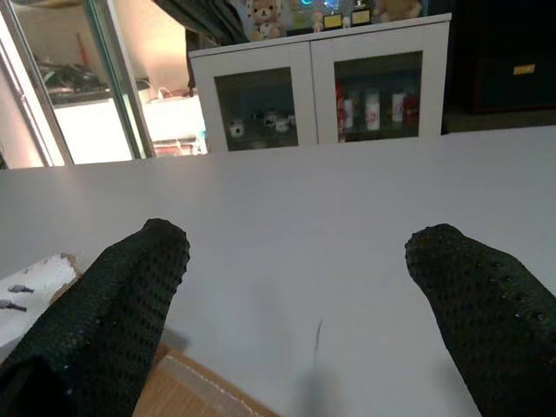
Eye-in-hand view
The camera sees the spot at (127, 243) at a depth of 3.2 inches.
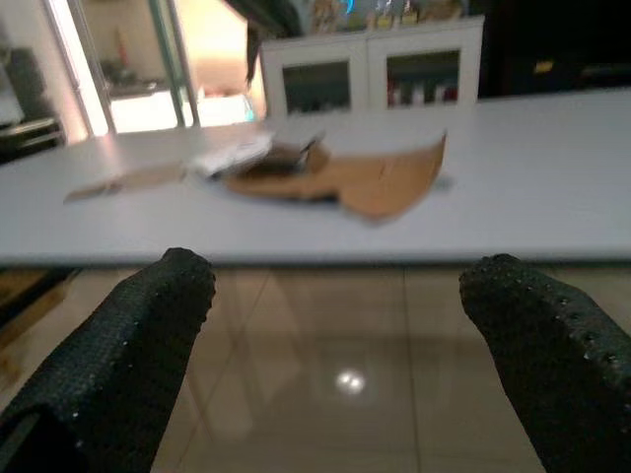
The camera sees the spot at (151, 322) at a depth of 2.8 inches.
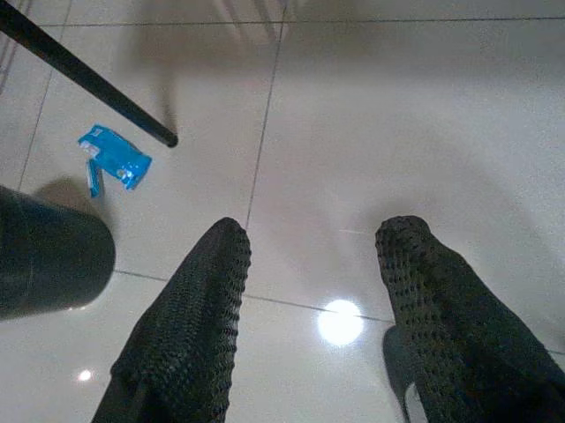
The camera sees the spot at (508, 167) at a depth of 22.6 inches.
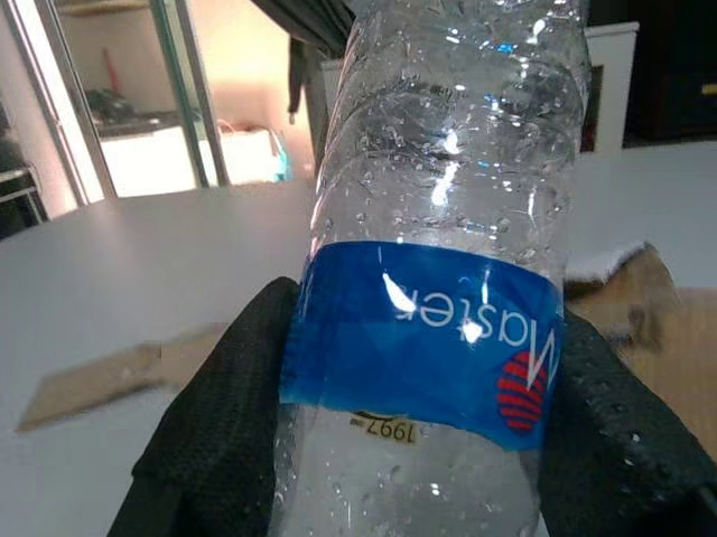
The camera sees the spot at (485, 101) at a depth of 3.2 inches.
